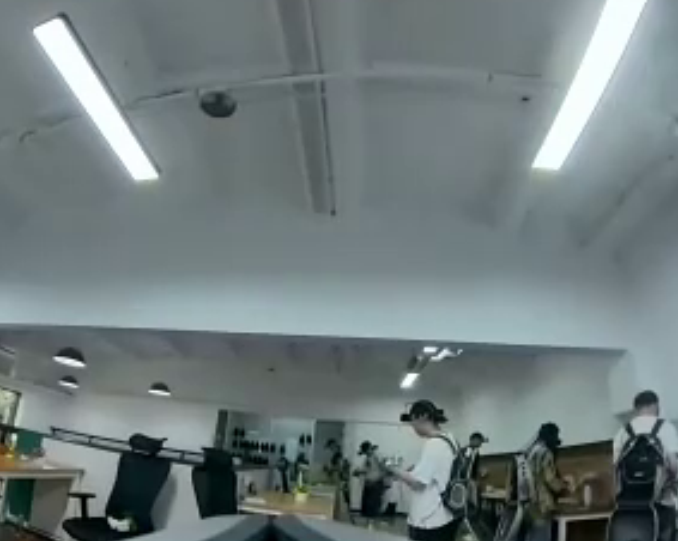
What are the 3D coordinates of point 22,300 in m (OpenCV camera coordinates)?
(-3.606, 0.200, 3.235)

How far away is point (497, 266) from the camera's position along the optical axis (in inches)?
127.31

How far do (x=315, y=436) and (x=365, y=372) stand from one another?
126.1 cm

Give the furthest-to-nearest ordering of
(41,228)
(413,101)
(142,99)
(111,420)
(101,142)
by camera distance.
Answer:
(111,420)
(41,228)
(101,142)
(413,101)
(142,99)

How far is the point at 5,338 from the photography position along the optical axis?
178.02 inches

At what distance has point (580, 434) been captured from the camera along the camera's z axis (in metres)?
3.520

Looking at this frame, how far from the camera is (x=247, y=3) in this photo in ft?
6.644

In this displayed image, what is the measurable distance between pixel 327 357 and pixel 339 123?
12.370ft

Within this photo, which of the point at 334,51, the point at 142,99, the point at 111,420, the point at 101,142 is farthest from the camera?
the point at 111,420

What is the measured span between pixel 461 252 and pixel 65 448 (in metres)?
3.968

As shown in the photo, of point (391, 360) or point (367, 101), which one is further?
point (391, 360)

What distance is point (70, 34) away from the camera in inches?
53.41

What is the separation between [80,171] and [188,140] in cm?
136.9

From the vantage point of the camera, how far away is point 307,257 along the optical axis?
10.880ft

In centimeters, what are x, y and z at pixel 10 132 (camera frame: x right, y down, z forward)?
(-308.7, -152.1, 266.6)

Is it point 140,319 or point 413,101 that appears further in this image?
point 140,319

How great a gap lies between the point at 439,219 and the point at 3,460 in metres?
4.215

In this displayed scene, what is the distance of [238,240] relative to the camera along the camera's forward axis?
3428 millimetres

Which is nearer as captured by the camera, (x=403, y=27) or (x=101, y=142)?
(x=403, y=27)

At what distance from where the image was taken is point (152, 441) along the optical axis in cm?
239.1

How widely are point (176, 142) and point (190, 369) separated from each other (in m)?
3.750

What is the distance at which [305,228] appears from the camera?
3.462 metres

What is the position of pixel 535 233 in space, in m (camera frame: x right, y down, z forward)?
(1.875, -0.395, 3.396)
